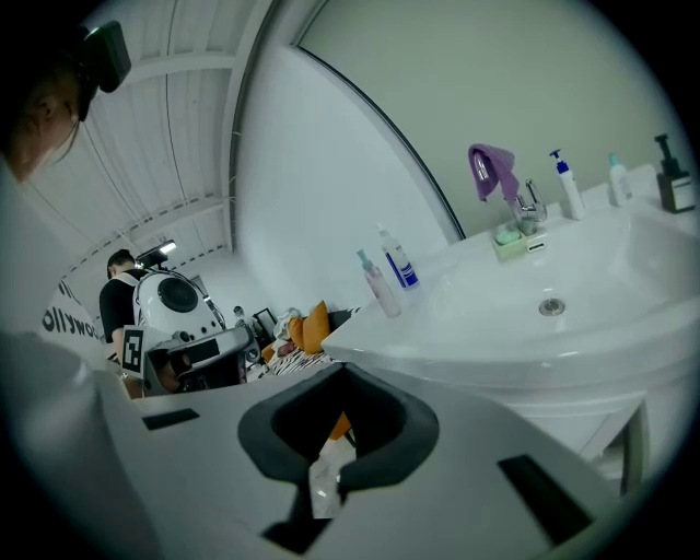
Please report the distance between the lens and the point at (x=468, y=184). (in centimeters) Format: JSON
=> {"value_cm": 51.5}
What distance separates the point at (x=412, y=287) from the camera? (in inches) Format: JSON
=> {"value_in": 20.5}
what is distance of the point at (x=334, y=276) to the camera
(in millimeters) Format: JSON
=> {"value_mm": 1149}
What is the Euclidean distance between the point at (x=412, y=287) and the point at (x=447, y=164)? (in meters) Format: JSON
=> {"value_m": 0.537}
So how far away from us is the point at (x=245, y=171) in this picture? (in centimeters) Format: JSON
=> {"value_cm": 140.5}
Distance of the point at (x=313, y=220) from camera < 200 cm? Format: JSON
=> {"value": true}
